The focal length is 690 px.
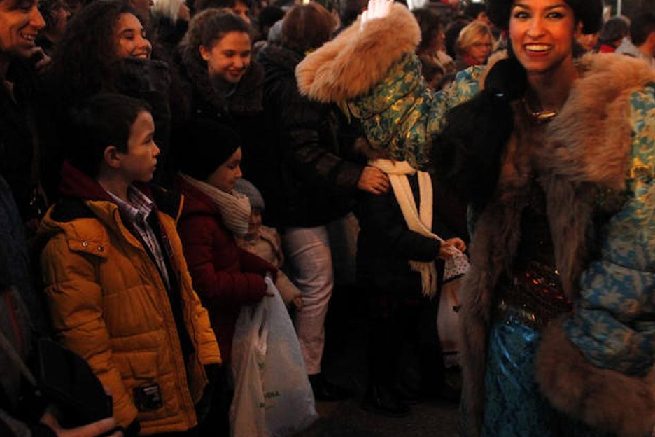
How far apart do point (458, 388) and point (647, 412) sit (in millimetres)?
2310

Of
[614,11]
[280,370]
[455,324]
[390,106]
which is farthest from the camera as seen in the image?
[614,11]

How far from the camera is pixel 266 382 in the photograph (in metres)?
3.16

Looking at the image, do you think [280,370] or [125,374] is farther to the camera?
[280,370]

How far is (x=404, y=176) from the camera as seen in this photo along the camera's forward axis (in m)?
3.75

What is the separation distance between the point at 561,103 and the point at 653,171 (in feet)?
1.33

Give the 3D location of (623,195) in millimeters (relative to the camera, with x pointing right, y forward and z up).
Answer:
(796, 1844, 63)

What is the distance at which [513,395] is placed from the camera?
2.15 meters

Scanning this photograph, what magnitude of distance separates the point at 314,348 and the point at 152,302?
164cm

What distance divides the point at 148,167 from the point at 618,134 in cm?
165

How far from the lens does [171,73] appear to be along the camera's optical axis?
10.6 ft

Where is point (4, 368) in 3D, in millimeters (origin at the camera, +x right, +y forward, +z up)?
(-732, 1581, -338)

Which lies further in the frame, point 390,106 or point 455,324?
point 455,324

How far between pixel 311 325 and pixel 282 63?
1.53 meters

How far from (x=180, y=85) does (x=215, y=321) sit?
1146 mm

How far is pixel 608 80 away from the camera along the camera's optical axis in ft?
6.25

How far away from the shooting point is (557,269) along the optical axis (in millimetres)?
2048

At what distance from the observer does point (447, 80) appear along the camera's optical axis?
4.85 meters

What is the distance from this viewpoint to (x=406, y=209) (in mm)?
3730

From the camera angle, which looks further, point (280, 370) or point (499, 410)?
point (280, 370)

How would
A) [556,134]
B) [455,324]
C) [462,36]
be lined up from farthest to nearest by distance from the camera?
[462,36] → [455,324] → [556,134]

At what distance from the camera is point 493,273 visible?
219 cm

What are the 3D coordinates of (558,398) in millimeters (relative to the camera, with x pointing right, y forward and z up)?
(637, 1906, -494)
